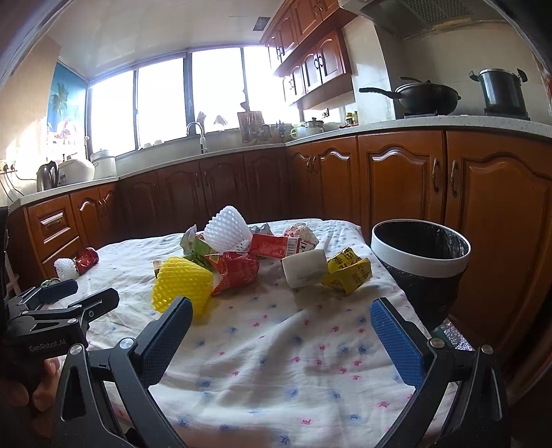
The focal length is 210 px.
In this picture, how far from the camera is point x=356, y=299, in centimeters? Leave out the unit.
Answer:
24.4
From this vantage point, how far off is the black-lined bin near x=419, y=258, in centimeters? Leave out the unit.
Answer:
25.2
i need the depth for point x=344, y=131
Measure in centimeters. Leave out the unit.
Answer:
89.7
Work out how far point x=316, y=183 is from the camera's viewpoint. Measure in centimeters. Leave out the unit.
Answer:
131.4
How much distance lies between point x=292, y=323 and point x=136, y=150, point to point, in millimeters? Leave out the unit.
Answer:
2406
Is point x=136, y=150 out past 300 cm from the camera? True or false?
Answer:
false
